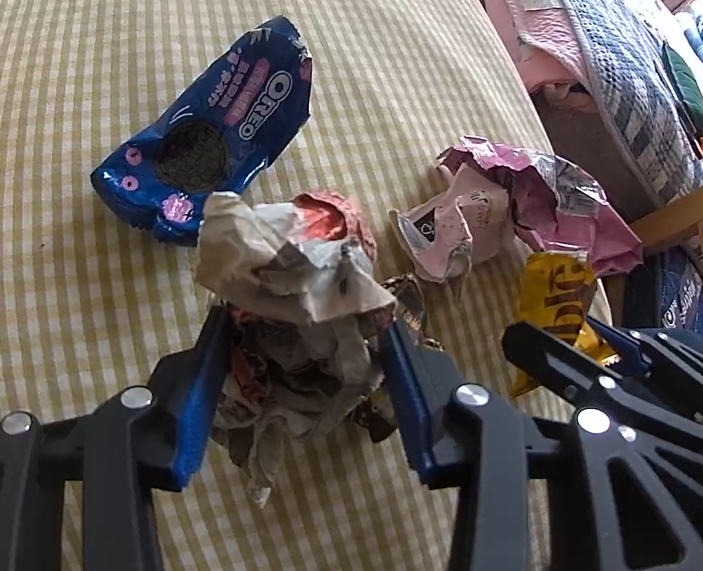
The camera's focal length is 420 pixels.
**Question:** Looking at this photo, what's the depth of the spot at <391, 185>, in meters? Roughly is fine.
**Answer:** 0.23m.

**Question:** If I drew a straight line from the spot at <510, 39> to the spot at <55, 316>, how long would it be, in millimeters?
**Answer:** 541mm.

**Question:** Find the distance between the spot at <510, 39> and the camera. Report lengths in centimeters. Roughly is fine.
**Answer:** 43cm.

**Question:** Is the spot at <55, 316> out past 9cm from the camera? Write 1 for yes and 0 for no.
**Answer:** 1

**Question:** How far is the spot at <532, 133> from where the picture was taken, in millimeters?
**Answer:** 311mm.

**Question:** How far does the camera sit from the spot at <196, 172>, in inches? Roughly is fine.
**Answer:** 7in.

